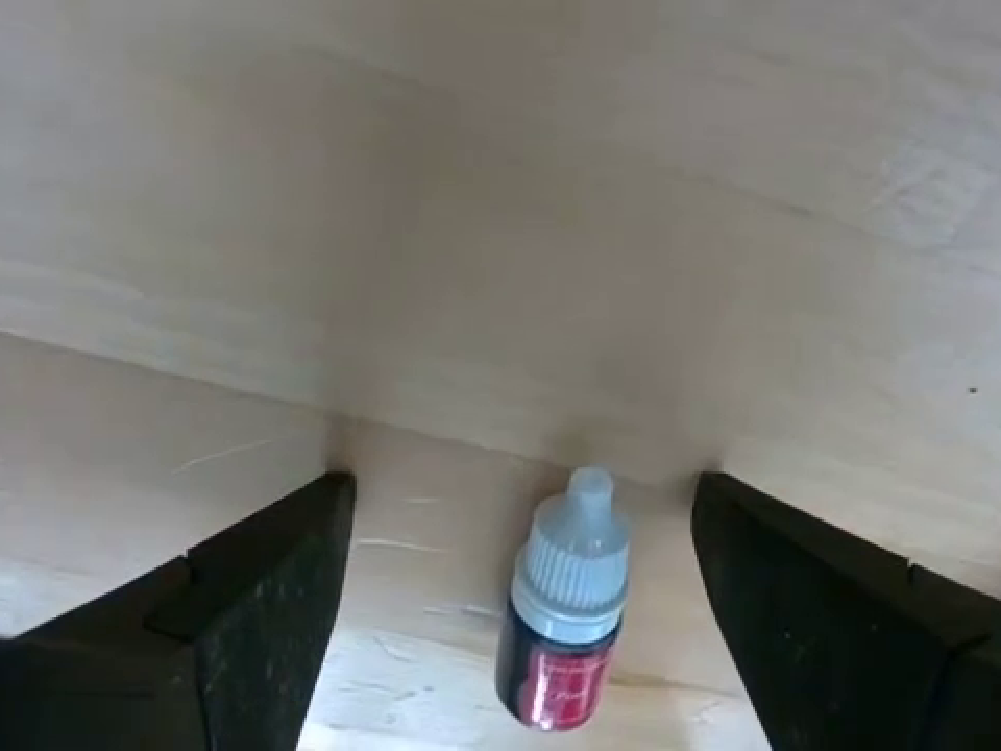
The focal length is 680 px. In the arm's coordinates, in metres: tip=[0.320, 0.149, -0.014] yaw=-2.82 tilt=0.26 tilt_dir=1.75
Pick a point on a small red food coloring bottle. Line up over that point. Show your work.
Small red food coloring bottle: pixel (562, 635)
Spot straight below the gripper: (525, 500)
Gap right in the image ≈ 0.005 m
Gap up in the image ≈ -0.007 m
Image right, in the arm's axes = (cos(yaw), sin(yaw)) = (cos(-2.82), sin(-2.82)) = (-0.949, -0.316)
Image up, in the arm's axes = (-sin(yaw), cos(yaw)) = (0.316, -0.949)
Move = gap right · image right + gap up · image up = 0.005 · (-0.949, -0.316) + (-0.007) · (0.316, -0.949) = (-0.007, 0.005) m
New position = tip + move = (0.320, 0.149) + (-0.007, 0.005) = (0.313, 0.154) m
Distance to move = √((-0.007)² + 0.005²) = 0.009 m
Lined up to begin with (within 0.02 m)? 0.009 < 0.02, so yes
